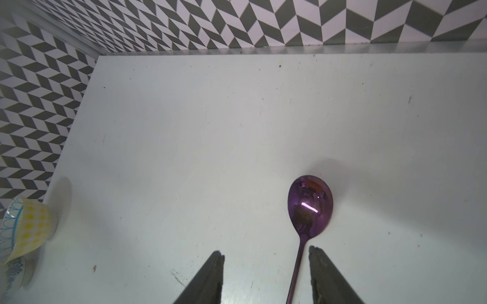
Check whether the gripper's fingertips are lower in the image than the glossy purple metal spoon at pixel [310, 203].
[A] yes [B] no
[A] yes
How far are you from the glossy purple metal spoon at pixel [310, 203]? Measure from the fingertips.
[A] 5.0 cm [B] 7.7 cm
[B] 7.7 cm
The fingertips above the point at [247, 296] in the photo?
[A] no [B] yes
[B] yes
